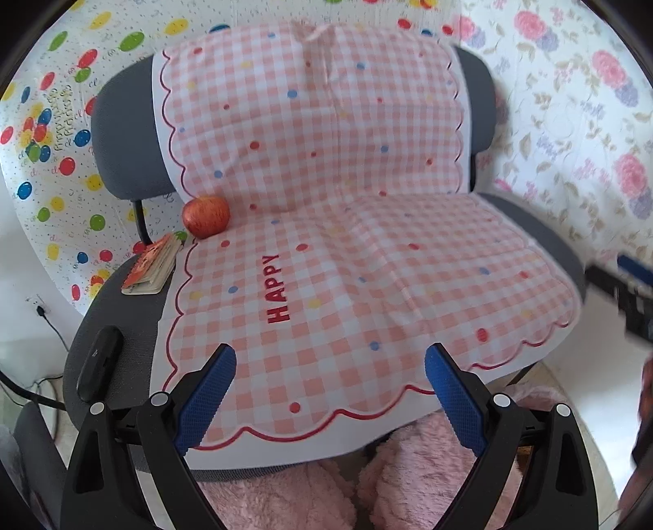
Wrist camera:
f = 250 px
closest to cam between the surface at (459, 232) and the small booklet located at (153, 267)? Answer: the small booklet located at (153, 267)
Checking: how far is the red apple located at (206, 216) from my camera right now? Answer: 353 millimetres
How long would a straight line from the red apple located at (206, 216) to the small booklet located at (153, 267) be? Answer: 118 millimetres
